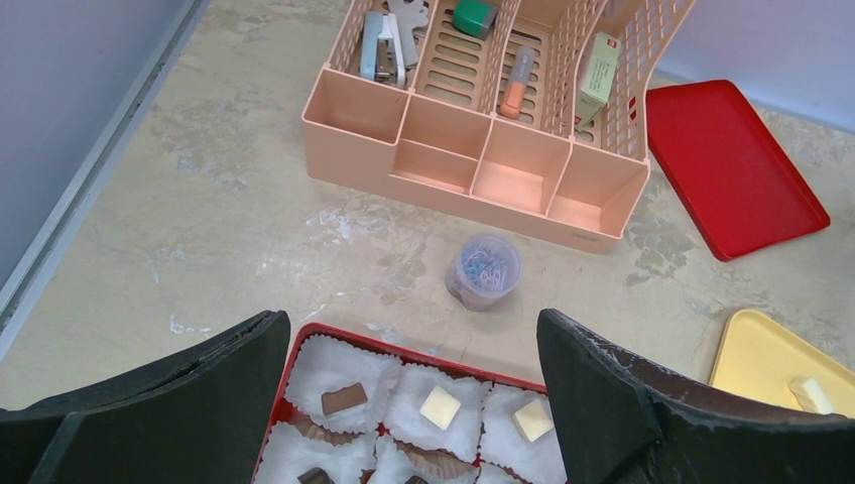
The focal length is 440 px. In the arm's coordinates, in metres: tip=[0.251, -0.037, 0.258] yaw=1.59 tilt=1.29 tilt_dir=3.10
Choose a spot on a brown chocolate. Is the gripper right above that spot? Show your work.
Brown chocolate: pixel (346, 398)
Spot straight below the gripper: (369, 397)
Error right in the image ≈ -0.018 m
Error up in the image ≈ -0.002 m
Image right, in the arm's axes = (cos(yaw), sin(yaw)) = (cos(1.59), sin(1.59)) = (-0.019, 1.000)
Image up, in the arm's axes = (-sin(yaw), cos(yaw)) = (-1.000, -0.019)
Move = error right × image right + error up × image up = -0.018 × (-0.019, 1.000) + (-0.002) × (-1.000, -0.019) = (0.002, -0.018) m
Target = tip + move = (0.251, -0.037) + (0.002, -0.018) = (0.253, -0.055) m
Length of the move = √(0.002² + (-0.018)²) = 0.018 m
Lined up (within 0.02 m)? 0.018 < 0.02, so yes
